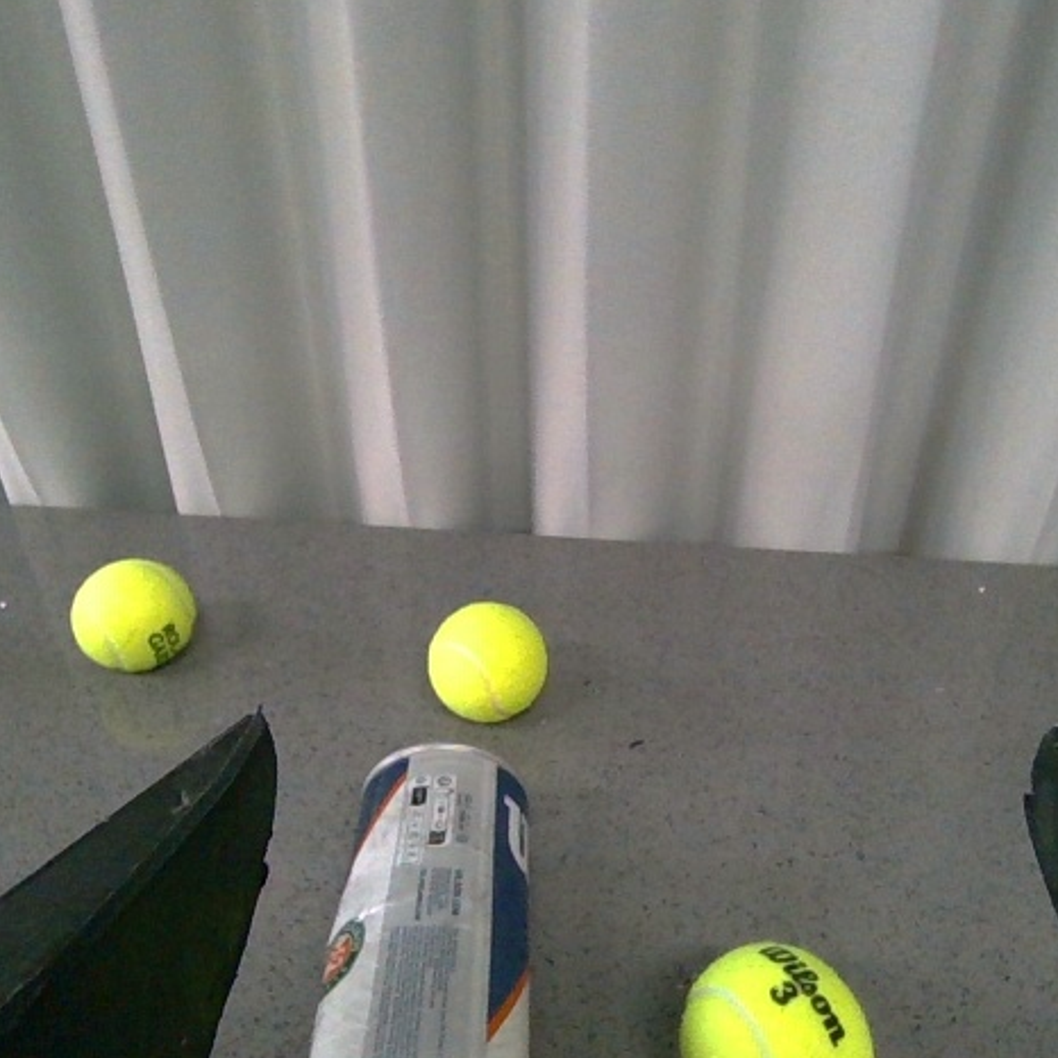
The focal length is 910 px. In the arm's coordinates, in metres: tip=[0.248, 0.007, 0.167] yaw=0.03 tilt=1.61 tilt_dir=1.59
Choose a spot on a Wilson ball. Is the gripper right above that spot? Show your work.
Wilson ball: at (773, 1018)
Going straight down, the gripper lands: below the picture
Error right in the picture: about 0.056 m
Error up in the picture: about 0.114 m
Picture right, in the arm's axes = (cos(yaw), sin(yaw)) = (cos(0.03), sin(0.03)) = (1.000, 0.030)
Picture up, in the arm's axes = (-sin(yaw), cos(yaw)) = (-0.030, 1.000)
Move = error right * picture right + error up * picture up = 0.056 * (1.000, 0.030) + 0.114 * (-0.030, 1.000) = (0.053, 0.116) m
Target = tip + move = (0.248, 0.007) + (0.053, 0.116) = (0.301, 0.123) m
Length of the move = sqrt(0.053^2 + 0.116^2) = 0.128 m
Lined up (within 0.02 m)? 0.128 >= 0.02, so no
